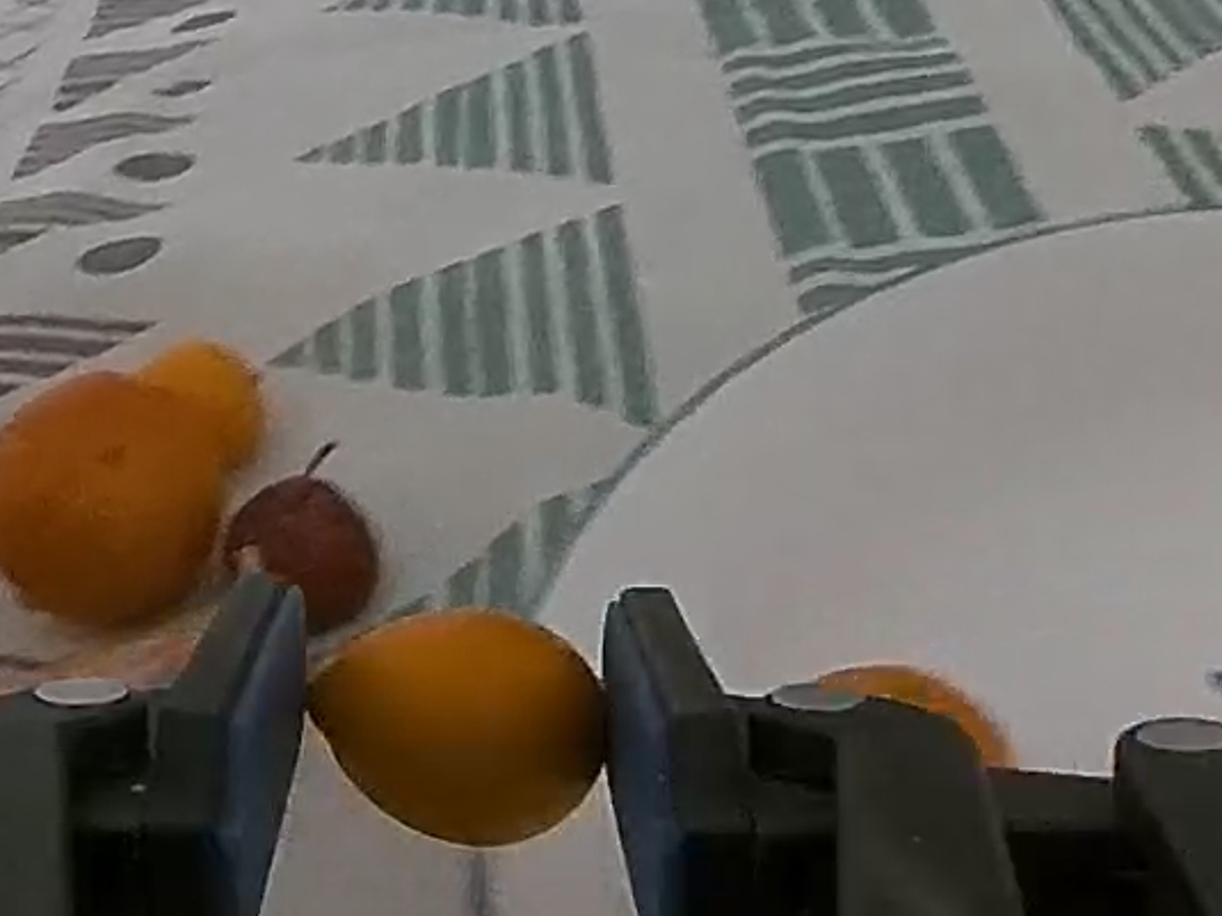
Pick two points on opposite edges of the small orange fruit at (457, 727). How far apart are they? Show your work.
Physical span ≈ 1.8 cm
Endpoints: (457, 608), (457, 846)
Span in pixels = 846 - 608 = 238 px
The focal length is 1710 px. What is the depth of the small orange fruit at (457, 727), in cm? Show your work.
Depth = focal length · physical span / span in pixels = 1710 · 1.8 / 238 = 12.9 cm
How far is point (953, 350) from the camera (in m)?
0.253
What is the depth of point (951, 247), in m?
0.331
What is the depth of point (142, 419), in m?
0.282
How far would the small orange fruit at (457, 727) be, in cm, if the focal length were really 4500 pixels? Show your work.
Depth = focal length · physical span / span in pixels = 4500 · 1.8 / 238 = 34.0 cm
